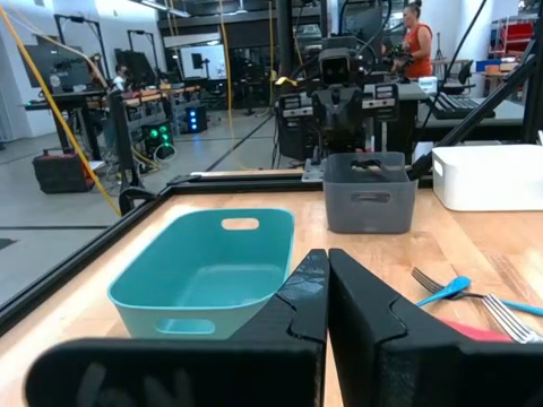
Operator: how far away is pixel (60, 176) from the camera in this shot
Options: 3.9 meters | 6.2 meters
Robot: 3.9 meters
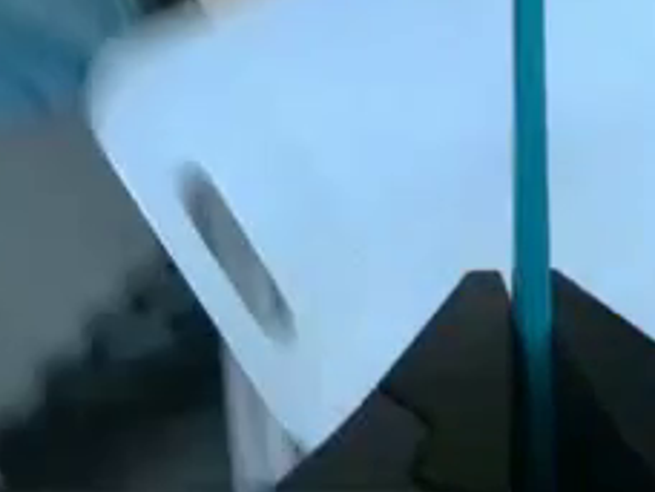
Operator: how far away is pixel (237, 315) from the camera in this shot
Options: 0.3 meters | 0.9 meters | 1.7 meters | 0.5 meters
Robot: 0.3 meters
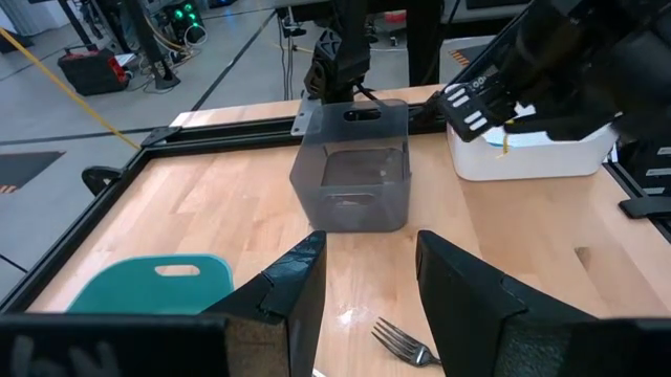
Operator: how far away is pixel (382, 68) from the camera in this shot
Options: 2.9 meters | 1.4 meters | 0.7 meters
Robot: 2.9 meters
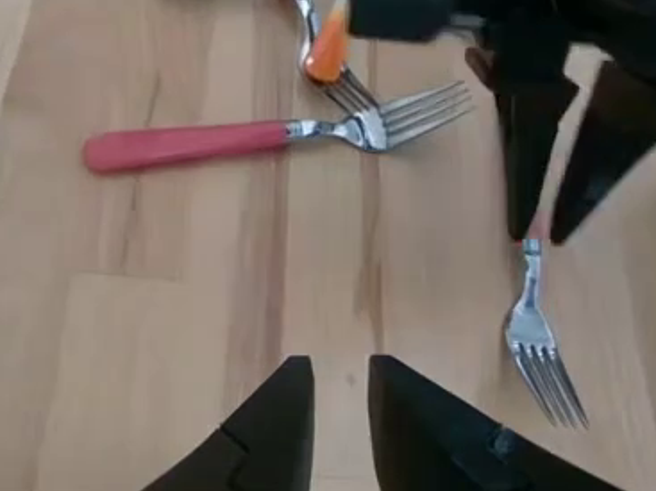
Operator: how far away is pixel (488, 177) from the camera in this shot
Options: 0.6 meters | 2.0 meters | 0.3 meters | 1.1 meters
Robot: 0.3 meters
